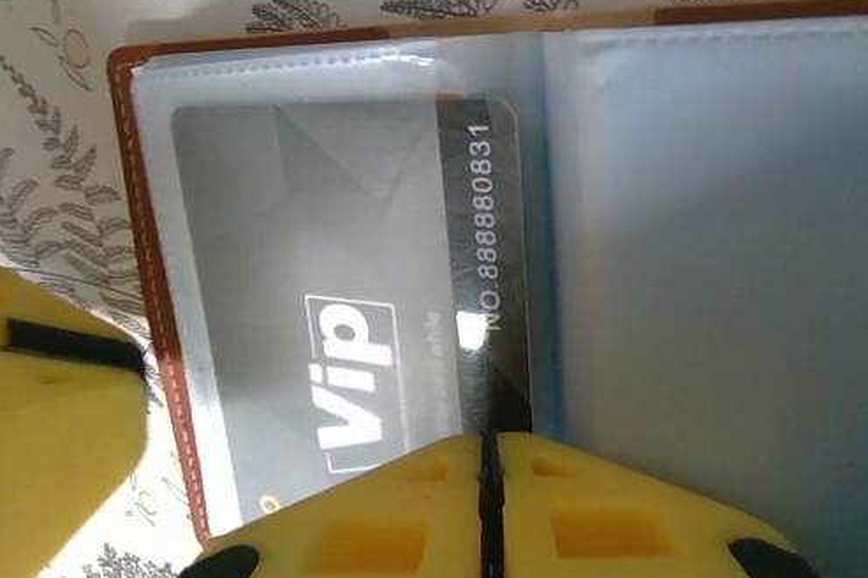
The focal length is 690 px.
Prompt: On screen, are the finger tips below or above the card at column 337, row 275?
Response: Below.

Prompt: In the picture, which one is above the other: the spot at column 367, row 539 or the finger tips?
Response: The finger tips.

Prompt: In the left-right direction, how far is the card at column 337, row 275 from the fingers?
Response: Left: 2.2 centimeters.

